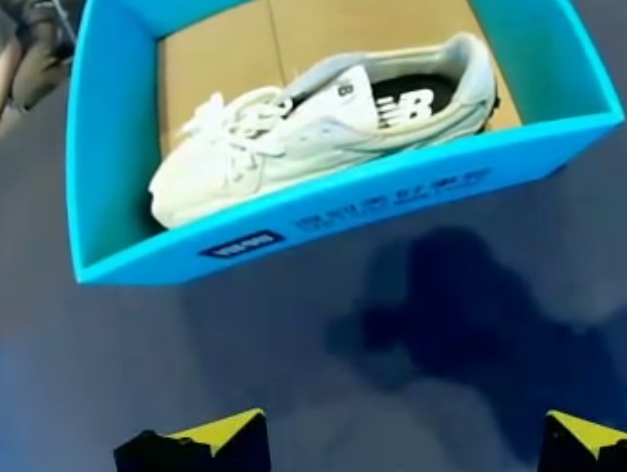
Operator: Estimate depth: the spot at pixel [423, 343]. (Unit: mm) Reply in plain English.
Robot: The spot at pixel [423, 343] has a depth from the camera of 312 mm.
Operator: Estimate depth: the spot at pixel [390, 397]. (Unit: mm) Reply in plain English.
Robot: The spot at pixel [390, 397] has a depth from the camera of 311 mm.
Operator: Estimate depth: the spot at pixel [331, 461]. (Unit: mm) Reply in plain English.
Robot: The spot at pixel [331, 461] has a depth from the camera of 314 mm.
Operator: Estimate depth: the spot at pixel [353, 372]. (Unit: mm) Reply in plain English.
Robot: The spot at pixel [353, 372] has a depth from the camera of 321 mm.
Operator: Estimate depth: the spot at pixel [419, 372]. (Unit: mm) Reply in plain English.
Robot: The spot at pixel [419, 372] has a depth from the camera of 309 mm.
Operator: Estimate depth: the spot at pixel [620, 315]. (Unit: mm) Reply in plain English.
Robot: The spot at pixel [620, 315] has a depth from the camera of 275 mm.
